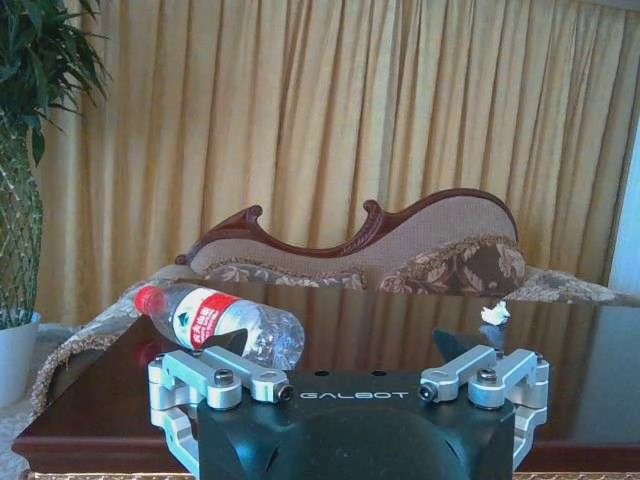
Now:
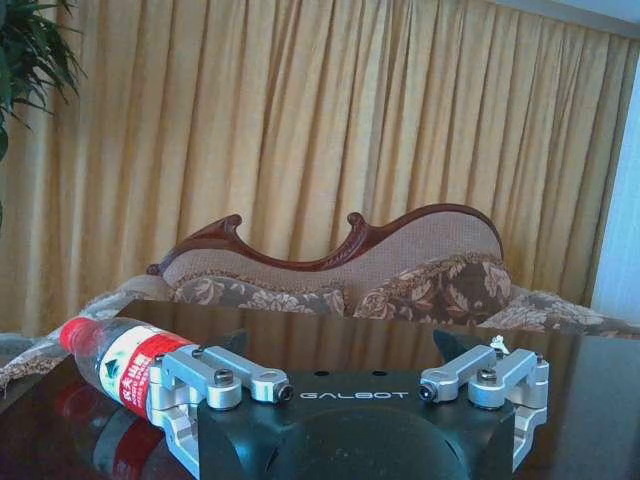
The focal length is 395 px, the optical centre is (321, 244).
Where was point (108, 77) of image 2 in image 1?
[131, 78]
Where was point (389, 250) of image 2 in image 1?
[405, 235]
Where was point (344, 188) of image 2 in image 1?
[359, 177]
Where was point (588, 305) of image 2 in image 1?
[605, 283]
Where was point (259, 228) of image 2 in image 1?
[279, 218]
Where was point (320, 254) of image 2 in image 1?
[338, 241]
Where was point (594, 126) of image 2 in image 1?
[611, 105]
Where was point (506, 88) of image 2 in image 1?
[519, 71]
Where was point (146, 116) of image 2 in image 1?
[168, 114]
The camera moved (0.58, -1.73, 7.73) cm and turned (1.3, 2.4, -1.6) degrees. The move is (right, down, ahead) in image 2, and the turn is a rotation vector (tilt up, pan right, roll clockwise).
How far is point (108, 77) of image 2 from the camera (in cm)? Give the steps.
In image 1: (131, 78)
Lens distortion: small
Without the rotation = (131, 78) rotated by (-1.3, -2.4, 1.6) degrees = (117, 80)
Disparity in x = 117 − 108 = 9 px, too small to triangulate
Depth by eye ≈ 206.9 cm
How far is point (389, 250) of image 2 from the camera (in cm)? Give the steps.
In image 1: (405, 235)
Lens distortion: small
Without the rotation = (405, 235) rotated by (-1.3, -2.4, 1.6) degrees = (388, 246)
Disparity in y = 246 − 250 = -4 px, too small to triangulate
Depth by eye ≈ 187.6 cm
